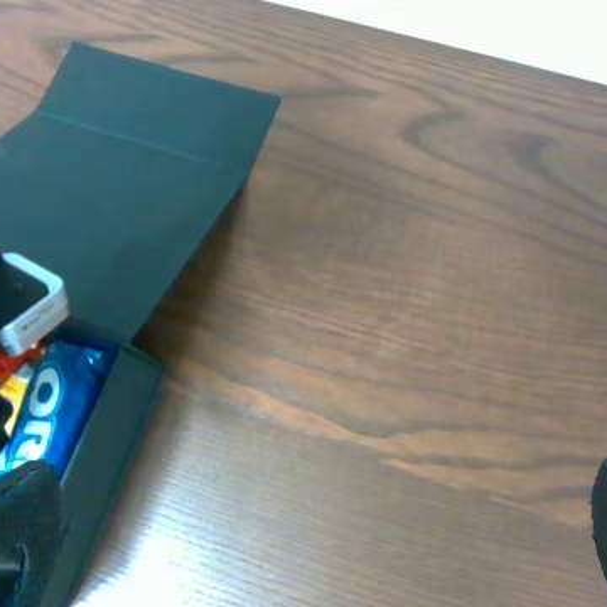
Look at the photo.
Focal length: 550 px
the blue Oreo pack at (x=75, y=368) range from camera (centimeters) = 33.3
the blue Oreo pack side relative to gripper (left/right) = left
